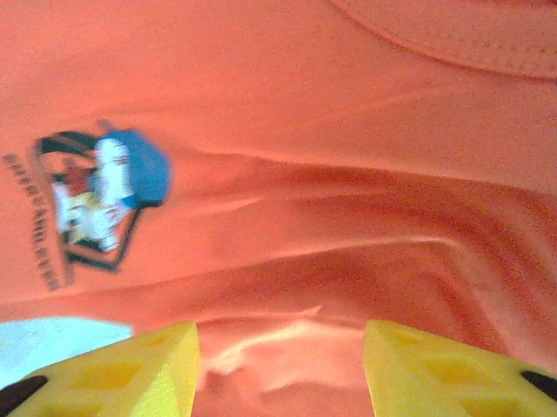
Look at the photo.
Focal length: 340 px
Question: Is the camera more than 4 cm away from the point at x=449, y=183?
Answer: Yes

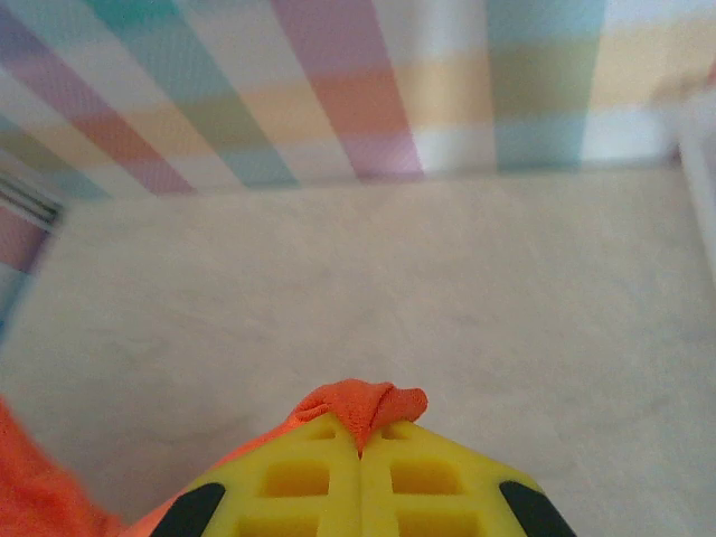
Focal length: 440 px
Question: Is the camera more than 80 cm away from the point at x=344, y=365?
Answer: No

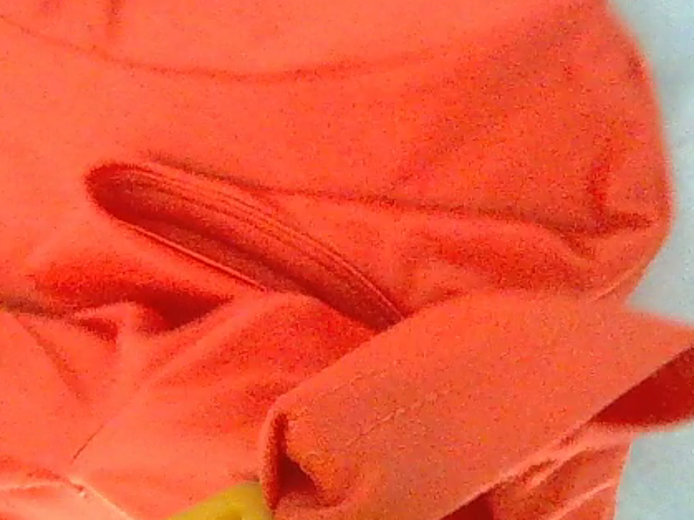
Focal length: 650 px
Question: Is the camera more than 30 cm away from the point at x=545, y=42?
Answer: No

